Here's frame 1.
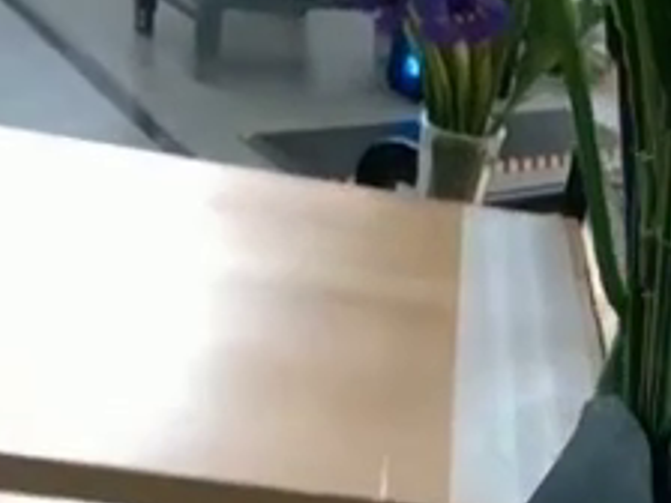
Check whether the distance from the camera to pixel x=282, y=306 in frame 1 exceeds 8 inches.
yep
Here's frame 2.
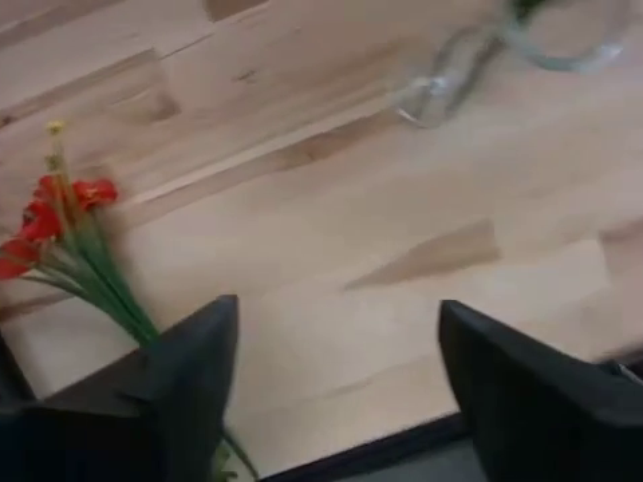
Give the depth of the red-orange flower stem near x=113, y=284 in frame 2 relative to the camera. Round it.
about 11 inches
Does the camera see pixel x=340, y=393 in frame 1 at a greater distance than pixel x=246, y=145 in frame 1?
nope
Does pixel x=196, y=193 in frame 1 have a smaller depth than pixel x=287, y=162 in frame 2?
nope
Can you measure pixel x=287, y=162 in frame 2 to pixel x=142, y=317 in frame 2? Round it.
about 6 inches
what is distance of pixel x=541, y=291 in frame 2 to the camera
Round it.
about 13 inches
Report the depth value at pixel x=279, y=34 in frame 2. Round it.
about 11 inches
